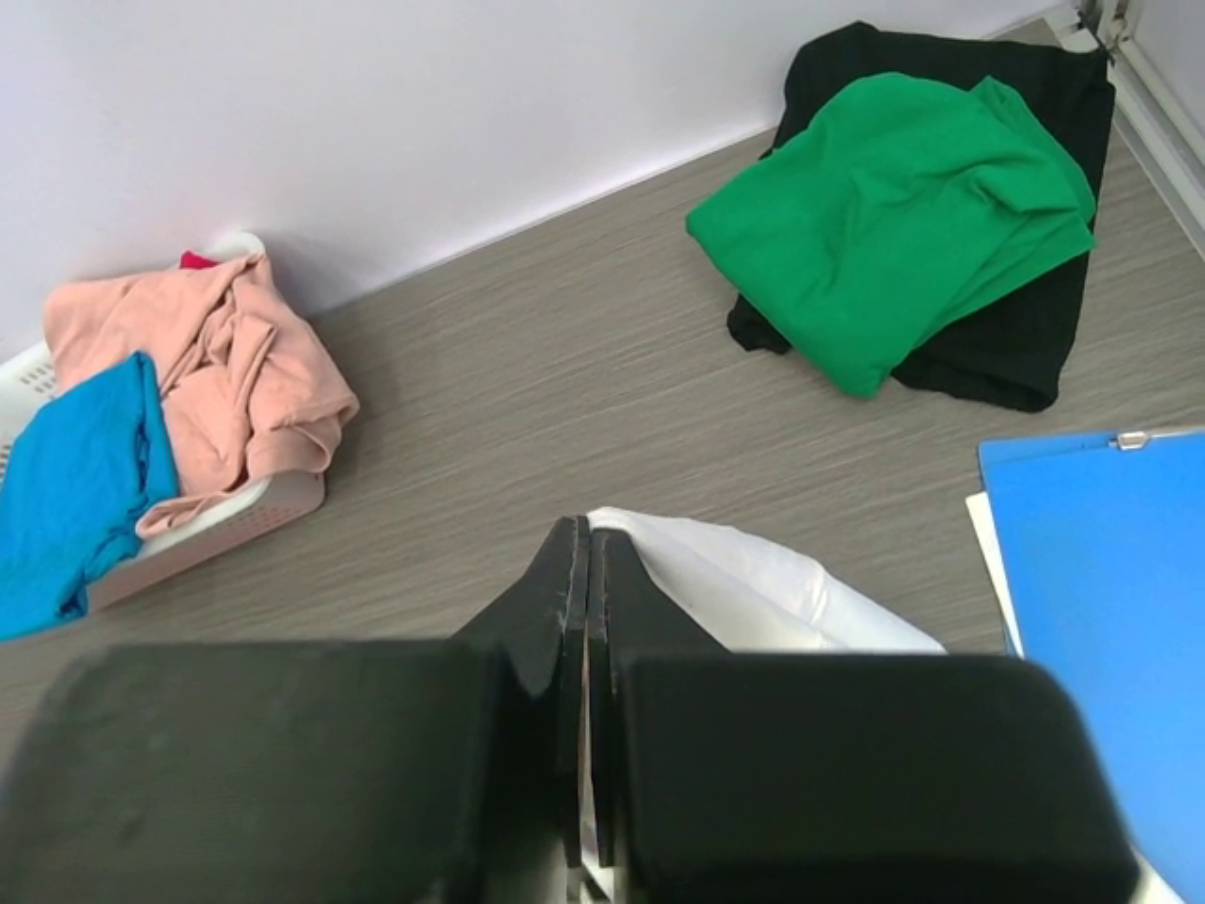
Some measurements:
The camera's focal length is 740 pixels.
What's the minimum gripper opening that fits around the green t-shirt? Round it. -> Something like 21 centimetres.
So how far away from us is the cloth at <257, 400> in this picture? Round it. -> 52 centimetres or so.
What's the camera's distance to the green t-shirt? Round it. -> It's about 45 centimetres away.
